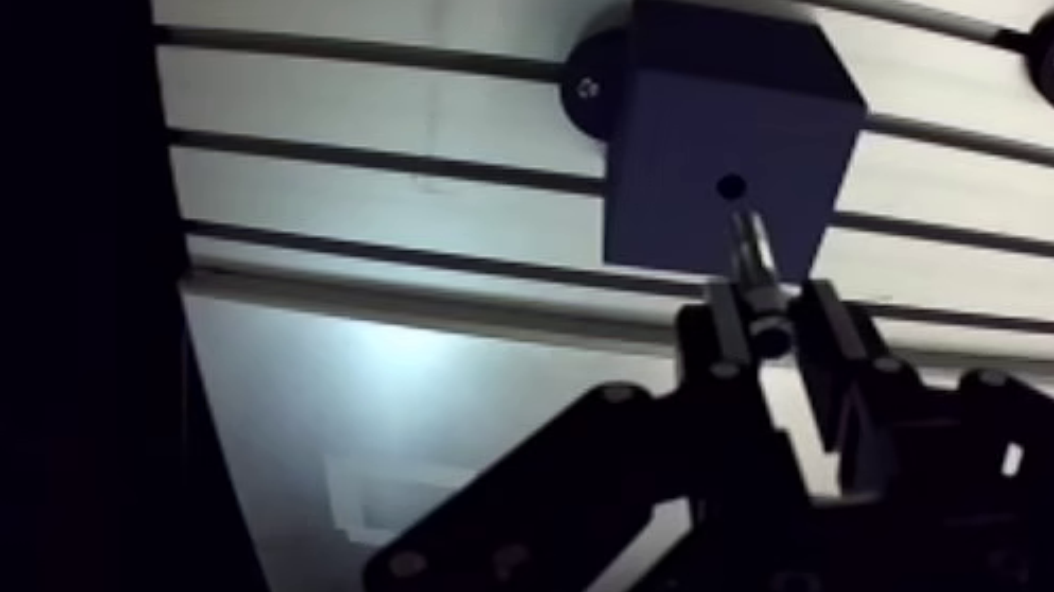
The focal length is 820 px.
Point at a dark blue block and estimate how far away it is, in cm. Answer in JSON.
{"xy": [741, 109], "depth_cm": 24.9}
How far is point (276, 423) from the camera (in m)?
0.417
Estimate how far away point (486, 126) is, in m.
0.329
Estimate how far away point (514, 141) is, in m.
0.334
